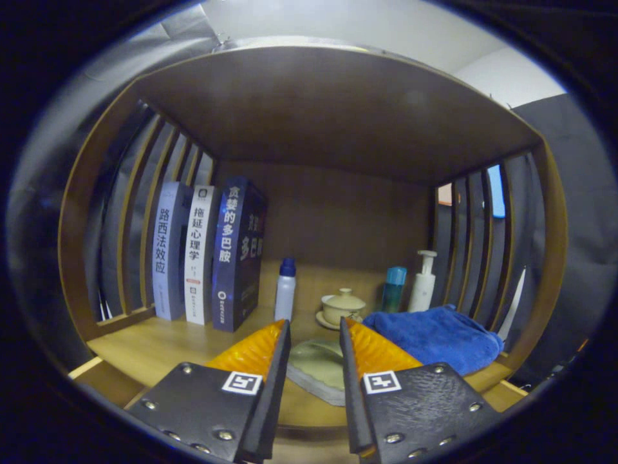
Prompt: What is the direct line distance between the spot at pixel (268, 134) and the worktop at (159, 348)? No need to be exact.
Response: 41 cm

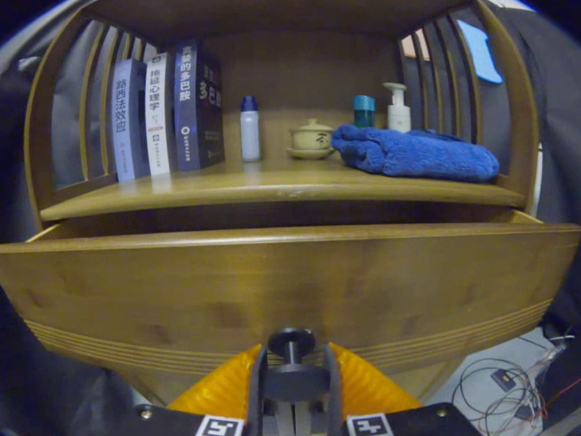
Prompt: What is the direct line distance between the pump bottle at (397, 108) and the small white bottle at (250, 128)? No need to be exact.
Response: 27 cm

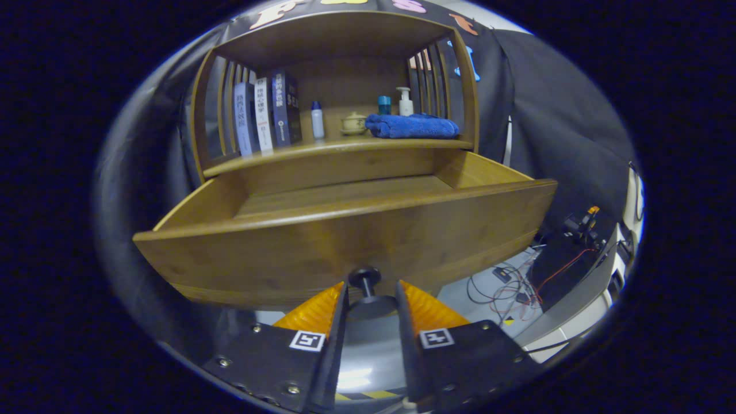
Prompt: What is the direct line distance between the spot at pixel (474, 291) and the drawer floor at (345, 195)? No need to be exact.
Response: 90 cm

